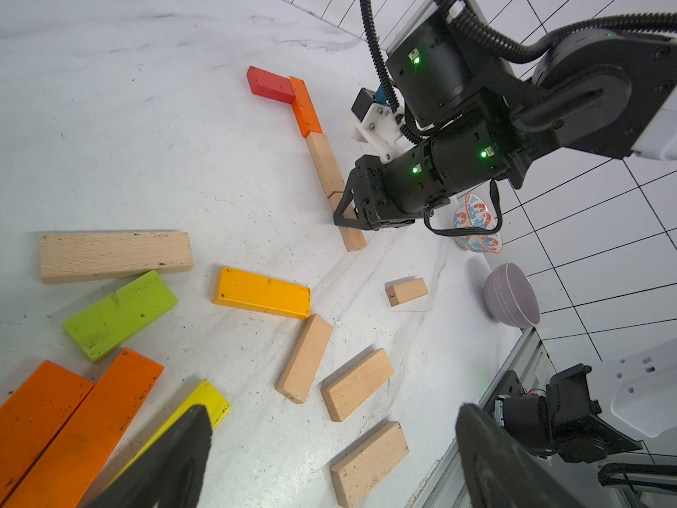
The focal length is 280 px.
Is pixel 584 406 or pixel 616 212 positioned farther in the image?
pixel 616 212

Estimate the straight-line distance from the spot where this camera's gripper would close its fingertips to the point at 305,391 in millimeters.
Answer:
171

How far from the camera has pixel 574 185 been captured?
572 mm

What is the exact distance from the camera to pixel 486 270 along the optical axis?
2.069ft

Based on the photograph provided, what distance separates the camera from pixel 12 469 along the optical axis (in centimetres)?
13.6

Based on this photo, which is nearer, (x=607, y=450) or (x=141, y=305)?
(x=141, y=305)

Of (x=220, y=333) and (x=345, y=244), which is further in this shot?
(x=345, y=244)

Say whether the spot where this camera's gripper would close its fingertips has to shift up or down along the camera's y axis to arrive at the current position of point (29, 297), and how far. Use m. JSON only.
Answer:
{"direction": "up", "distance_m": 0.025}

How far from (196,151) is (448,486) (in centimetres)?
44.7

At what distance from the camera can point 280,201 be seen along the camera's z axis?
33.0 cm

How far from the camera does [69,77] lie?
23.0cm

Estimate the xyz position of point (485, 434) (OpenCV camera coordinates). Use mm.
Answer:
(40, 46, 80)

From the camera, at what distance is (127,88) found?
0.851 feet

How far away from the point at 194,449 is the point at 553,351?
782mm

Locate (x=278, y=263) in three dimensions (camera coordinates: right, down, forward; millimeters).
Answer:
(-63, 10, 297)

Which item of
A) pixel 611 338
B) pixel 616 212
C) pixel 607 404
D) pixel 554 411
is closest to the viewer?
pixel 607 404

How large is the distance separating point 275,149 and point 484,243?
0.417 metres

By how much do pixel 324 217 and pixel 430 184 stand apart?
147 mm

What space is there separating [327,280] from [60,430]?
238 mm

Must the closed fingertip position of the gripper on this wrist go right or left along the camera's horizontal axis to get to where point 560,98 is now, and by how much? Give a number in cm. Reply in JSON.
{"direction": "right", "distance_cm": 13.8}

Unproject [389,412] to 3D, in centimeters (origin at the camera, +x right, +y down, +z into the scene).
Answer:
(5.6, 16.5, 32.0)

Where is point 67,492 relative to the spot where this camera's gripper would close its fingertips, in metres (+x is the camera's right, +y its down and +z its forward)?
(-0.140, 0.067, 0.050)

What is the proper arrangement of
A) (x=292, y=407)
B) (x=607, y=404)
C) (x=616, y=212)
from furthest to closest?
1. (x=616, y=212)
2. (x=607, y=404)
3. (x=292, y=407)

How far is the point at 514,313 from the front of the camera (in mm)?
504

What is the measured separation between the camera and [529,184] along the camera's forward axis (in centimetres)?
62.1

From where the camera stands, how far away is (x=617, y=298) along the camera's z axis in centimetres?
56.4

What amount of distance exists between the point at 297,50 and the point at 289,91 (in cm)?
12.9
